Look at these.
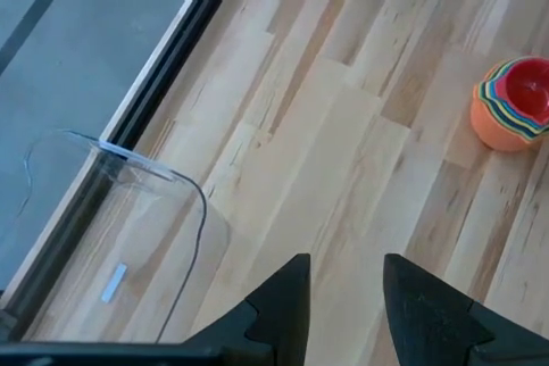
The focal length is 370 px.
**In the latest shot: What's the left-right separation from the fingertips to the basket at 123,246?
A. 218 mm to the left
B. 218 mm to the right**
A

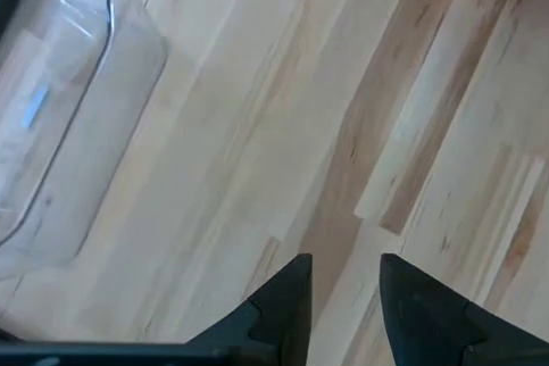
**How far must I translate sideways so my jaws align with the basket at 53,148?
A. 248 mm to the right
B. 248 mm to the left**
B

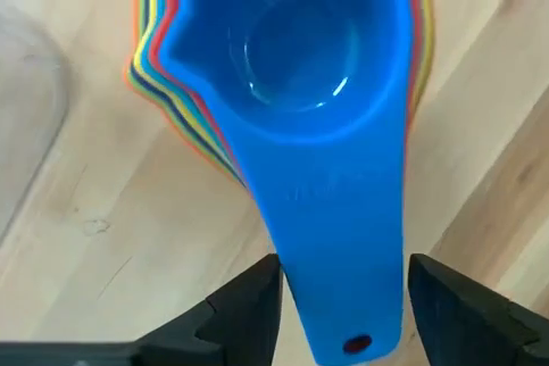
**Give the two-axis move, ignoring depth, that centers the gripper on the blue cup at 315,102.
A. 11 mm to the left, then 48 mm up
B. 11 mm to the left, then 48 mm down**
A

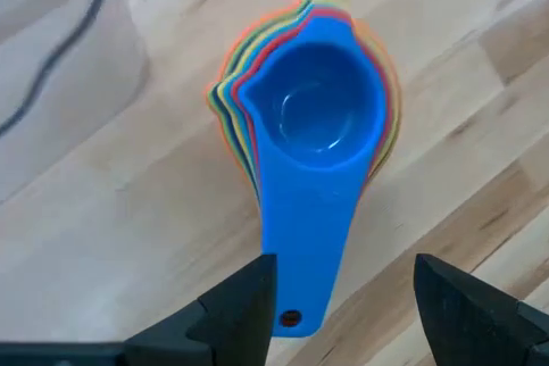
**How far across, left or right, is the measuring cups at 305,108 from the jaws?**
15 mm to the left

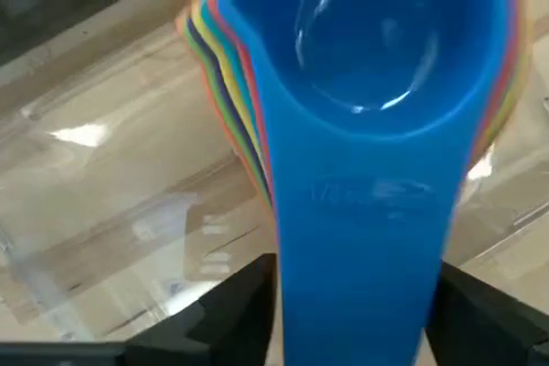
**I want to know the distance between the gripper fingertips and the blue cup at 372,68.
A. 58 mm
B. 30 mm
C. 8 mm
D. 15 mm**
A

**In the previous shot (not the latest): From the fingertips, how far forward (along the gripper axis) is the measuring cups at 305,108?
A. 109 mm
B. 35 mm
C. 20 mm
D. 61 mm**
D

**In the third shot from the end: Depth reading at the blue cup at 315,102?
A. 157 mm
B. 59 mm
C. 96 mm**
C

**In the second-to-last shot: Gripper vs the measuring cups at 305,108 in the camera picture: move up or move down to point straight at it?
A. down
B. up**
B

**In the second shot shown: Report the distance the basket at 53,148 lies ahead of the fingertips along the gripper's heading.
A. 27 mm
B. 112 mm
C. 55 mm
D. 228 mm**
D

